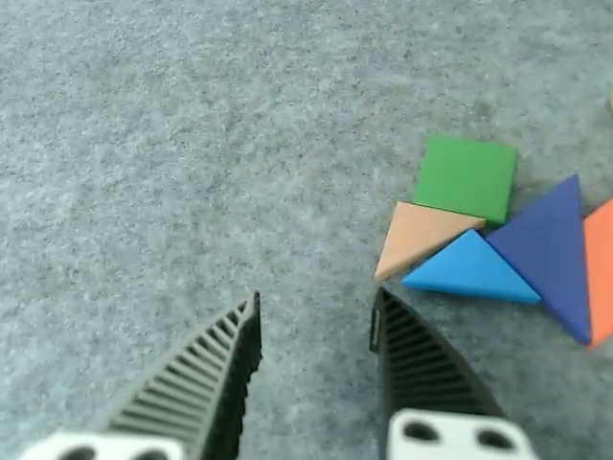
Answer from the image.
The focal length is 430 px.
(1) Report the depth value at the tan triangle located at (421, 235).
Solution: The camera is 161 millimetres from the tan triangle located at (421, 235).
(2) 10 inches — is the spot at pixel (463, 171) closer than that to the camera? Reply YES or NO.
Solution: YES
